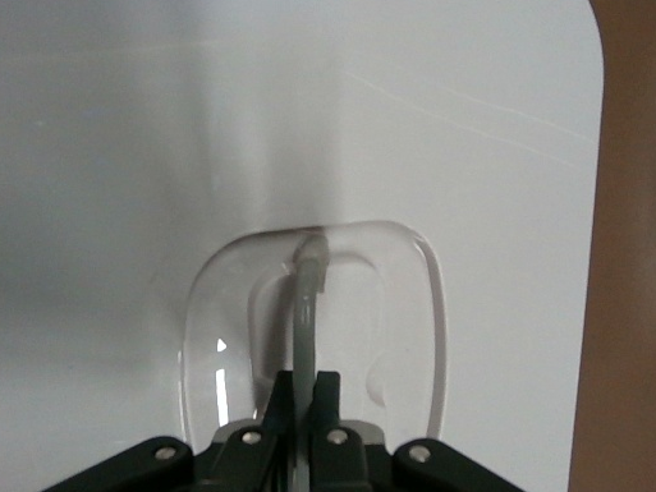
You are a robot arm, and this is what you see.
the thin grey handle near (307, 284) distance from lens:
15.5cm
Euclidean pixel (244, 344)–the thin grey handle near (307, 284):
3.2cm
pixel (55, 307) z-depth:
14.3cm
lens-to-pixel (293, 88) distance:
14.8cm
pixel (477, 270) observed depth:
18.6cm
